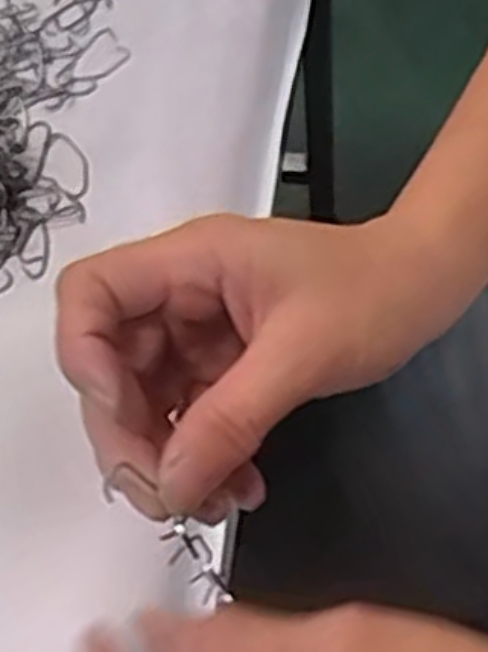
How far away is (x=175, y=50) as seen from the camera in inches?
20.44

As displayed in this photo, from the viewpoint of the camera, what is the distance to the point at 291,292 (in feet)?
0.91

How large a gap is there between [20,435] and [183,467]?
7.09 inches

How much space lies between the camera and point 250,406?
0.27 m

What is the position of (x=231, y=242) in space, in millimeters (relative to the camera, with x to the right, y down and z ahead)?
(-3, -24, 284)

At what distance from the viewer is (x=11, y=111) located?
0.50 m

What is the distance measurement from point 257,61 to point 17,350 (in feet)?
0.63

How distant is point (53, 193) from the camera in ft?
1.57

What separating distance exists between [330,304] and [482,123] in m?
0.10

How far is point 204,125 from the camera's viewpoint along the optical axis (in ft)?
1.63

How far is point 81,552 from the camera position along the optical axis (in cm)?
40.1

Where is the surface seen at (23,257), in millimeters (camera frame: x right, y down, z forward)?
(-101, -32, 465)

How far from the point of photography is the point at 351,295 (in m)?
0.28

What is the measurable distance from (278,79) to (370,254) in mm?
234

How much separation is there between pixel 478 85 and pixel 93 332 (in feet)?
0.58

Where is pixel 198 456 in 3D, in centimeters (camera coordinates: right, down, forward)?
(-1.2, 3.4, 26.8)

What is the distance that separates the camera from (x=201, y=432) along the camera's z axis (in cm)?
27.1
